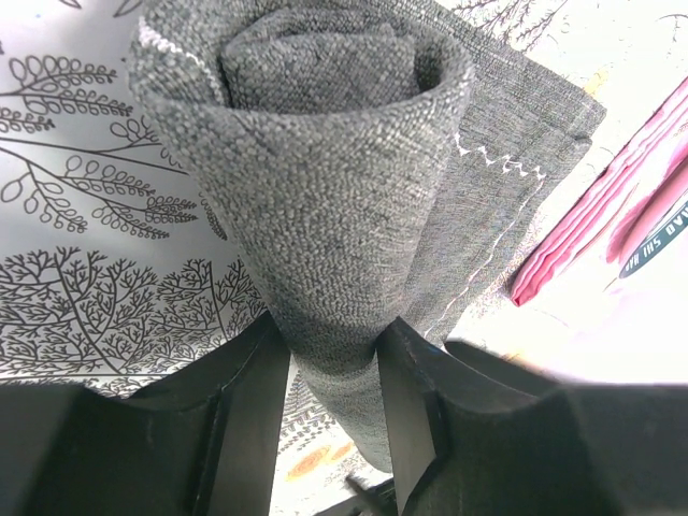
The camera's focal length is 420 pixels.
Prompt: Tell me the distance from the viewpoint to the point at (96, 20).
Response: Maybe 67mm.

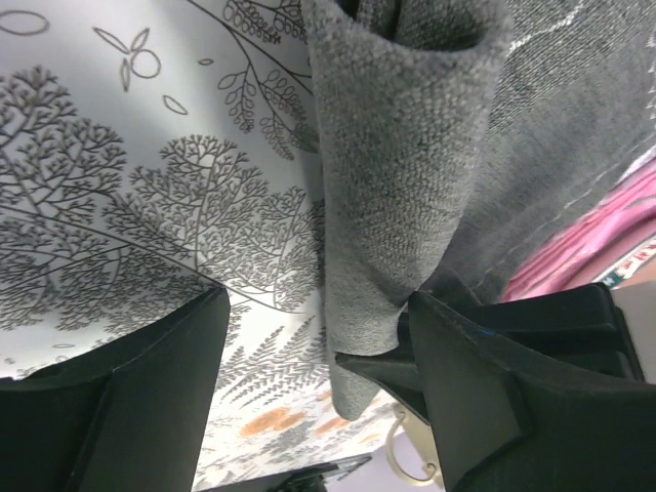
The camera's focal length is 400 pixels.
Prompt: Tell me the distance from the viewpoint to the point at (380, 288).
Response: Maybe 138mm.

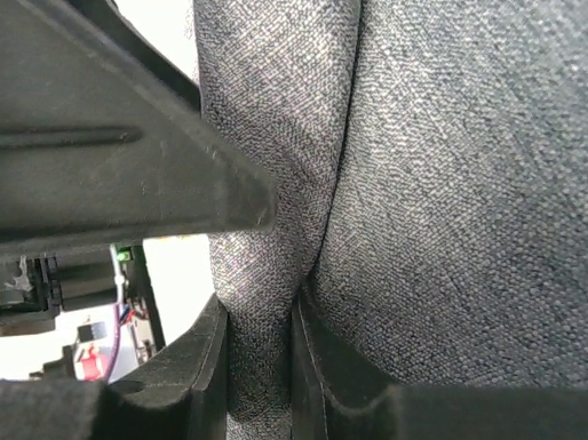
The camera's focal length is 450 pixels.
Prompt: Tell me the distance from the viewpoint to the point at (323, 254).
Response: Maybe 138mm.

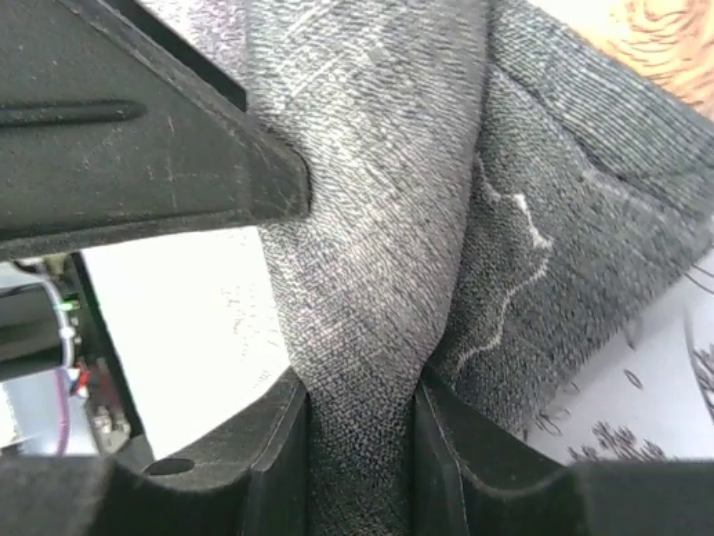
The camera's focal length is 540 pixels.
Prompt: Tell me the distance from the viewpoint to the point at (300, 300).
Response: Maybe 122mm.

